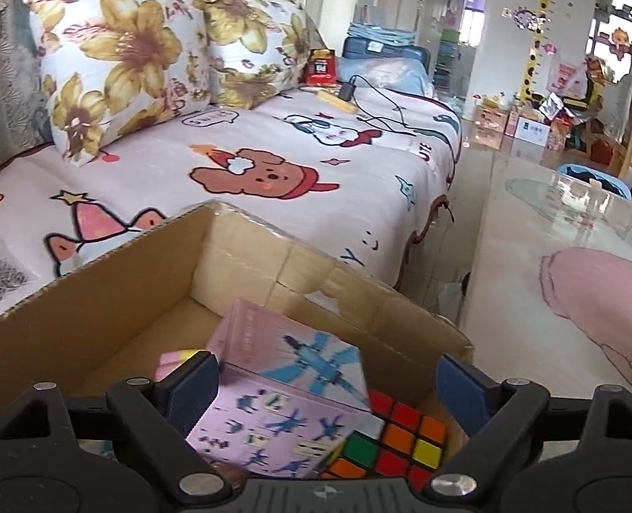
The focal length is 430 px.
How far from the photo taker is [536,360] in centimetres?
29.5

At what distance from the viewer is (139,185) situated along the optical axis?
638 mm

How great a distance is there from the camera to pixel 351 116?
128.1cm

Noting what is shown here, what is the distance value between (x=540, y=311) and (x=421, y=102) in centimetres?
136.4

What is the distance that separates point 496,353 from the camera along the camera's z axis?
299mm

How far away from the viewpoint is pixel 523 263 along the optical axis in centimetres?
43.4

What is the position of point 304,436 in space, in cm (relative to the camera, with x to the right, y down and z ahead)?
(-0.5, 7.1, 16.1)

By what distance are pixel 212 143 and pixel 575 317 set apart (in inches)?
28.52

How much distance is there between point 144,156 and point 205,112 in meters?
0.347

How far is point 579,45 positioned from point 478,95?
1.104 meters

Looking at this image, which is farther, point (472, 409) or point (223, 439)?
point (223, 439)

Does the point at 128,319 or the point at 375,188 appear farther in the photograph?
the point at 375,188

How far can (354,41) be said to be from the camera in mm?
1690

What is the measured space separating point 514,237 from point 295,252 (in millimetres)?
332

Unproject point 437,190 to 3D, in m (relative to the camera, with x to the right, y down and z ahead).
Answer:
(0.297, -0.163, 1.027)

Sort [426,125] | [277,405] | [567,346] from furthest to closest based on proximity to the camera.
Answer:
1. [426,125]
2. [567,346]
3. [277,405]

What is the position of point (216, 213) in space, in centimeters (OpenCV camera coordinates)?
(-6.6, -2.8, 28.3)

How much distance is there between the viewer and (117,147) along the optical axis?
0.728m

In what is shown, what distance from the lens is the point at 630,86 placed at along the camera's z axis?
5.878 ft

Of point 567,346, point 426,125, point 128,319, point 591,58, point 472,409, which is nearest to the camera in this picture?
point 472,409

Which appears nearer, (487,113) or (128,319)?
(128,319)

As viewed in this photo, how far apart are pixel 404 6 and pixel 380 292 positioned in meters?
3.916

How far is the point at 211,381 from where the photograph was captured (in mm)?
123
